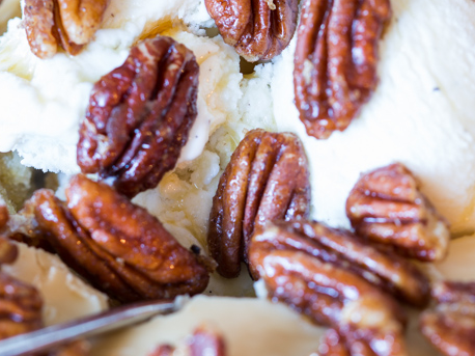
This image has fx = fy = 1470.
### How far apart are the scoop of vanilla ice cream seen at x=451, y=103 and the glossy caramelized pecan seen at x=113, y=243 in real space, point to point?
5.9 cm

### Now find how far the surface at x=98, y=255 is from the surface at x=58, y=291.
0.9 cm

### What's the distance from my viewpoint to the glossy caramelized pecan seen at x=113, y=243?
23.5 cm

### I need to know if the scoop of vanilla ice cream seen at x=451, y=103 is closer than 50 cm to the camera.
yes

